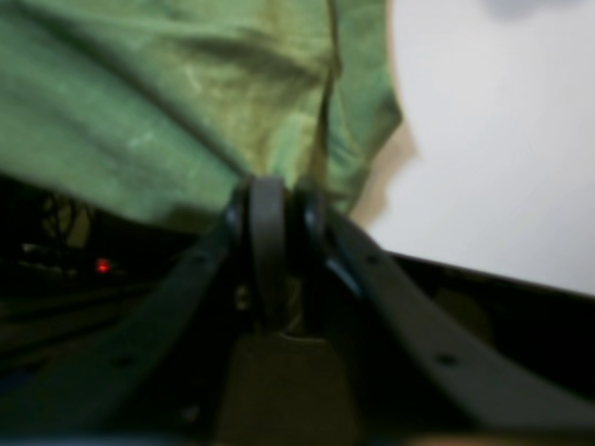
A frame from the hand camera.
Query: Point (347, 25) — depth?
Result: Close to 14.7 centimetres.
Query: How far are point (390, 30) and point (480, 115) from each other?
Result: The distance is about 4.9 centimetres.
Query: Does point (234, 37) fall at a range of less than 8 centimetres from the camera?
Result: No
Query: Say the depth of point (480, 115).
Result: Point (480, 115) sits about 14.6 centimetres away.
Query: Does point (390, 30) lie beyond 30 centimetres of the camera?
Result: No
